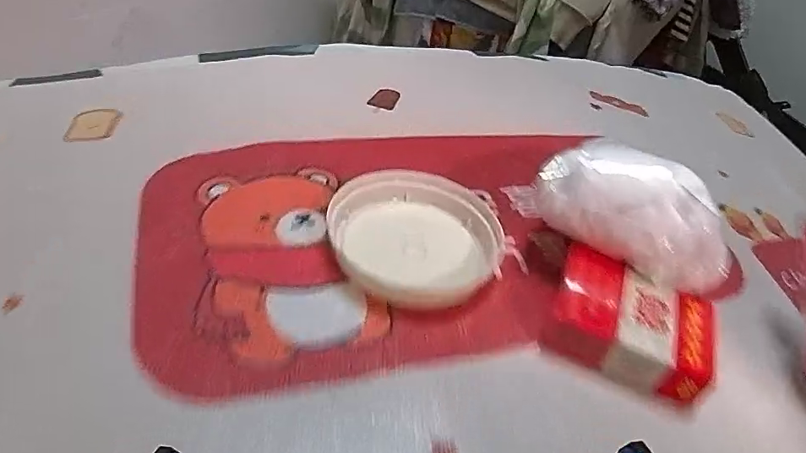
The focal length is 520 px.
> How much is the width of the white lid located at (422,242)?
91 mm or so.
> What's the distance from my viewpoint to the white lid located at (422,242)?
Roughly 263 mm.
